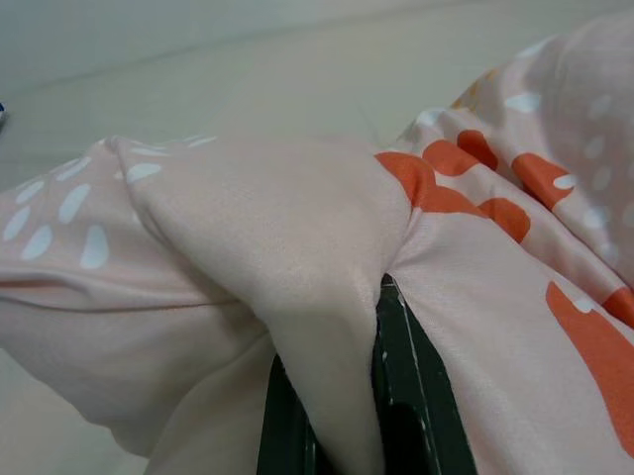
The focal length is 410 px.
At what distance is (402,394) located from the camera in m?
0.065

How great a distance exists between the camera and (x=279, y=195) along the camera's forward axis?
3.61 inches

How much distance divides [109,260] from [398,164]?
9.6 cm

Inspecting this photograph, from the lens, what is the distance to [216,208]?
0.085 m

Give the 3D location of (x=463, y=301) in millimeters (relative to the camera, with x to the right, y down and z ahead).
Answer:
(37, 17, 105)

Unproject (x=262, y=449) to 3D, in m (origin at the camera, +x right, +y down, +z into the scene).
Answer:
(-0.009, 0.032, 0.060)

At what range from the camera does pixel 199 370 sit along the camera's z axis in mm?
111

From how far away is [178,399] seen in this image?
0.368 feet

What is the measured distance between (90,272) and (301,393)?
0.068 metres

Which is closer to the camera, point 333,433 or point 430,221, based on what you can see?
point 333,433

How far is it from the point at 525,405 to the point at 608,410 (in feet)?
0.118

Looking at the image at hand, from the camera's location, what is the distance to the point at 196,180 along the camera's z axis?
9.7 cm

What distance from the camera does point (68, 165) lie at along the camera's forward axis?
136 millimetres

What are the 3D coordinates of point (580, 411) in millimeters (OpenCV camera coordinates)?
(60, 40, 92)

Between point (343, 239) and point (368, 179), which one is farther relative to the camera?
point (368, 179)

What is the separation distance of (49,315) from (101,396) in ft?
0.089

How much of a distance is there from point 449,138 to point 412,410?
15.5 cm

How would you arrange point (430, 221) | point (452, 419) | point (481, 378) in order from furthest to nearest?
1. point (430, 221)
2. point (481, 378)
3. point (452, 419)

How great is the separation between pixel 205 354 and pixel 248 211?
4.8 centimetres

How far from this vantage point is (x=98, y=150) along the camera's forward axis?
0.422 feet

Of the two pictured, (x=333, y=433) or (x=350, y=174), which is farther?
(x=350, y=174)

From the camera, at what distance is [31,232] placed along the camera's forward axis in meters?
0.115

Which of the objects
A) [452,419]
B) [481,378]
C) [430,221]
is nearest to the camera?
[452,419]
